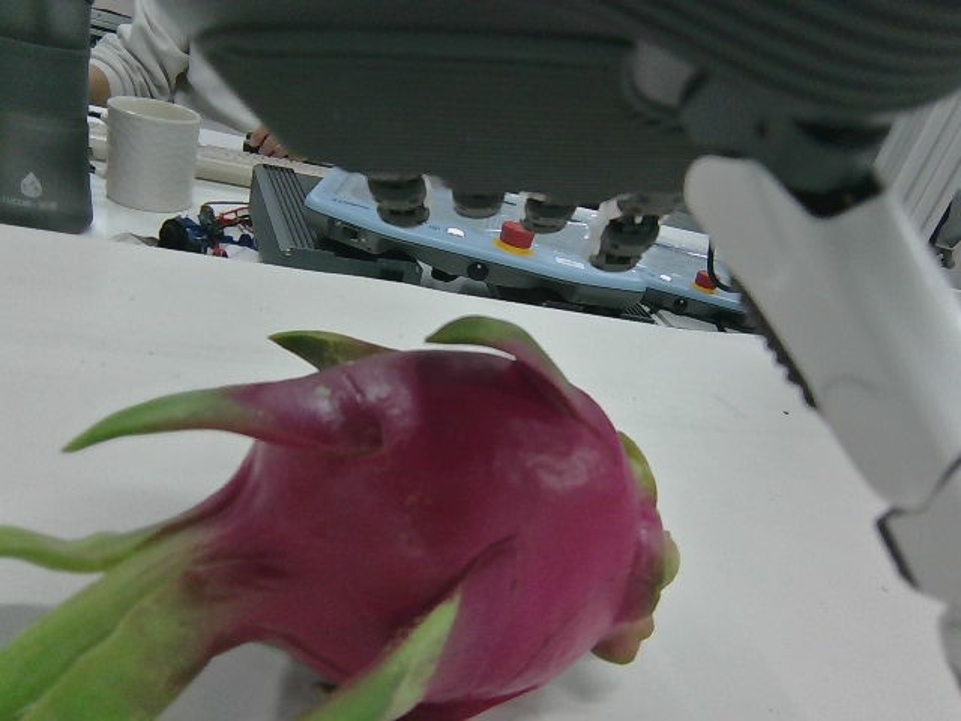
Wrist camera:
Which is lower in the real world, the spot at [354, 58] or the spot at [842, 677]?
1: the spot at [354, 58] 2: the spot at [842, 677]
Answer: 2
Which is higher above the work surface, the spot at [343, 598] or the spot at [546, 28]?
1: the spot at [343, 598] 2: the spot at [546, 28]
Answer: 2
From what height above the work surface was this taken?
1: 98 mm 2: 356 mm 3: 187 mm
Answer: 3
